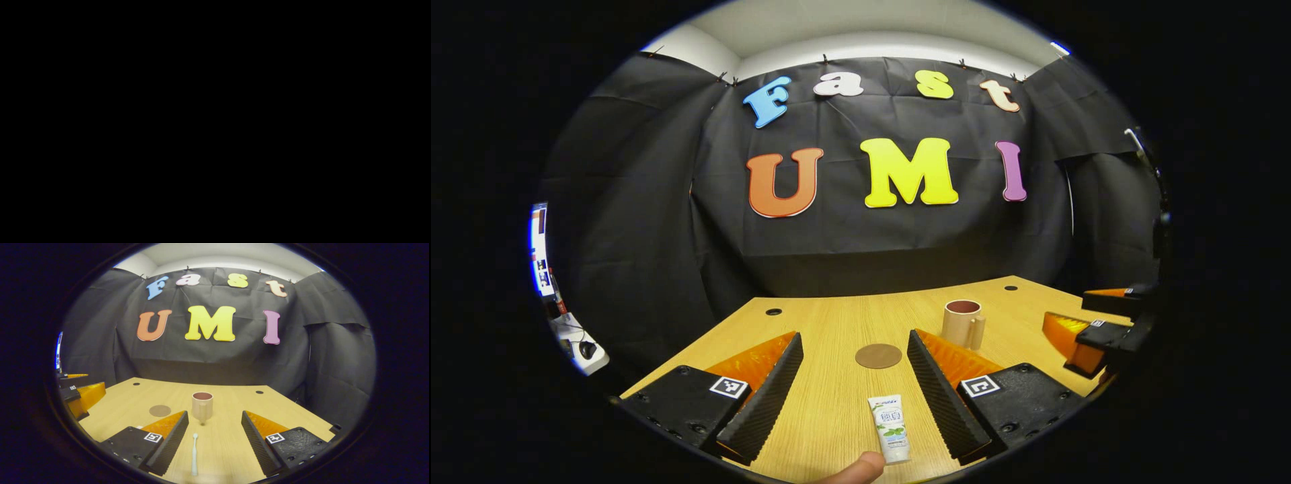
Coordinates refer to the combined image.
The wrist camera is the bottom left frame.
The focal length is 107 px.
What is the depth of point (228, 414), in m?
0.382
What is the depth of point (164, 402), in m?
0.412
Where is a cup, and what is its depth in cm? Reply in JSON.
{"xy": [201, 405], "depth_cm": 29.4}
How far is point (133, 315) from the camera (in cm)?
63.1
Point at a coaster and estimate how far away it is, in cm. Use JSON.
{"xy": [159, 410], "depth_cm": 34.9}
